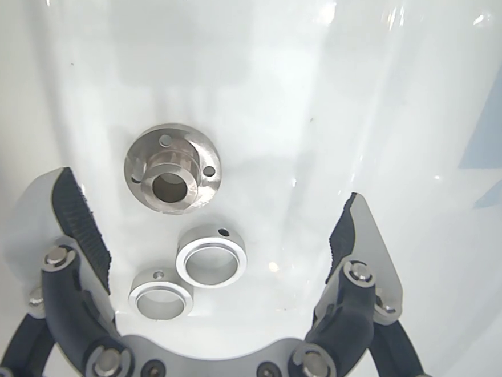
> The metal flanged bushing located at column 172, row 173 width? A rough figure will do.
5 centimetres
